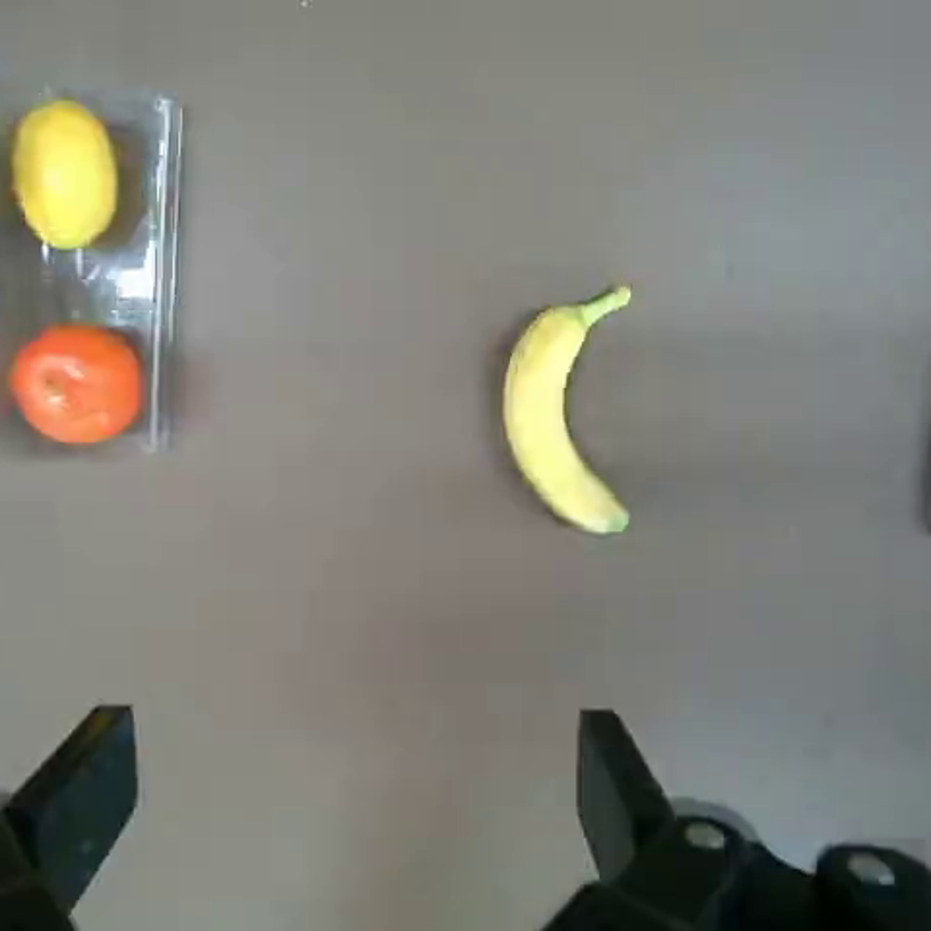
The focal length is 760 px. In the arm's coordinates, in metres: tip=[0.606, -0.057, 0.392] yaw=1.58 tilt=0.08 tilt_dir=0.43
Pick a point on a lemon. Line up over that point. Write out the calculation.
Lemon: pixel (63, 150)
Where the gripper would land: (380, 437)
Error right in the picture ≈ -0.173 m
Error up in the picture ≈ 0.179 m
Picture right, in the arm's axes = (cos(yaw), sin(yaw)) = (cos(1.58), sin(1.58)) = (-0.009, 1.000)
Picture up, in the arm's axes = (-sin(yaw), cos(yaw)) = (-1.000, -0.009)
Move = error right * picture right + error up * picture up = -0.173 * (-0.009, 1.000) + 0.179 * (-1.000, -0.009) = (-0.177, -0.175) m
Goal = tip + move = (0.606, -0.057) + (-0.177, -0.175) = (0.429, -0.232) m
Distance to move = sqrt((-0.177)^2 + (-0.175)^2) = 0.249 m
Lined up before the move (within 0.02 m)? 0.249 >= 0.02, so no
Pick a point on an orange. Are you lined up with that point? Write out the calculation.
Orange: pixel (76, 379)
Where the gripper would land: (380, 437)
Error right in the picture ≈ -0.180 m
Error up in the picture ≈ 0.051 m
Picture right, in the arm's axes = (cos(yaw), sin(yaw)) = (cos(1.58), sin(1.58)) = (-0.009, 1.000)
Picture up, in the arm's axes = (-sin(yaw), cos(yaw)) = (-1.000, -0.009)
Move = error right * picture right + error up * picture up = -0.180 * (-0.009, 1.000) + 0.051 * (-1.000, -0.009) = (-0.049, -0.180) m
Goal = tip + move = (0.606, -0.057) + (-0.049, -0.180) = (0.557, -0.237) m
Distance to move = sqrt((-0.049)^2 + (-0.180)^2) = 0.187 m
Lined up (within 0.02 m)? 0.187 >= 0.02, so no
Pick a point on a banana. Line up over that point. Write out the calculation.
Banana: pixel (580, 499)
Where the gripper would land: (380, 437)
Error right in the picture ≈ 0.141 m
Error up in the picture ≈ -0.042 m
Picture right, in the arm's axes = (cos(yaw), sin(yaw)) = (cos(1.58), sin(1.58)) = (-0.009, 1.000)
Picture up, in the arm's axes = (-sin(yaw), cos(yaw)) = (-1.000, -0.009)
Move = error right * picture right + error up * picture up = 0.141 * (-0.009, 1.000) + (-0.042) * (-1.000, -0.009) = (0.041, 0.141) m
Goal = tip + move = (0.606, -0.057) + (0.041, 0.141) = (0.647, 0.084) m
Distance to move = sqrt(0.041^2 + 0.141^2) = 0.147 m
Lined up before the move (within 0.02 m)? 0.147 >= 0.02, so no
